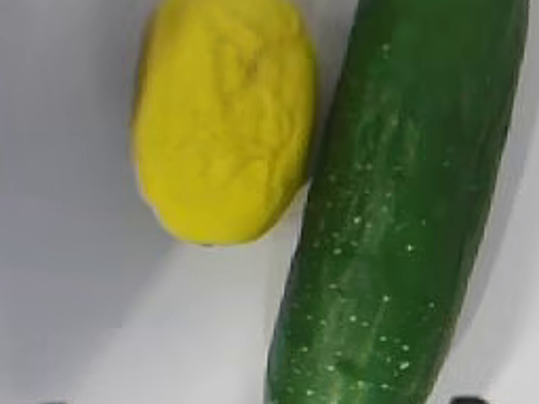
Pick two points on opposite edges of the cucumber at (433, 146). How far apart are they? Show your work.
True span ≈ 4.3 cm
Endpoints: (330, 121), (497, 163)
Apparent span = sqrt((497 - 330)^2 + (163 - 121)^2) = 172 px
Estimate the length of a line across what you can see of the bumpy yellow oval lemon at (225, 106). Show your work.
True span ≈ 4.4 cm
Endpoints: (138, 97), (312, 116)
Apparent span = sqrt((312 - 138)^2 + (116 - 97)^2) = 175 px
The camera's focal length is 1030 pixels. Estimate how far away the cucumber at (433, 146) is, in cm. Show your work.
Distance from the camera = focal length * true span / apparent span = 1030 * 4.3 / 172 = 25.8 cm
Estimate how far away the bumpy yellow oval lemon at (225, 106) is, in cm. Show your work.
Distance from the camera = focal length * true span / apparent span = 1030 * 4.4 / 175 = 25.9 cm
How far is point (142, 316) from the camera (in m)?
0.30
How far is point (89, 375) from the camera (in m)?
0.31
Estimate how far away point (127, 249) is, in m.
0.30
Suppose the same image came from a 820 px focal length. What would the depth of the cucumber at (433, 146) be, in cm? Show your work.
Distance from the camera = focal length * true span / apparent span = 820 * 4.3 / 172 = 20.5 cm
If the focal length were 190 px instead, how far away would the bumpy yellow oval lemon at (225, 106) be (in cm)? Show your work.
Distance from the camera = focal length * true span / apparent span = 190 * 4.4 / 175 = 4.8 cm
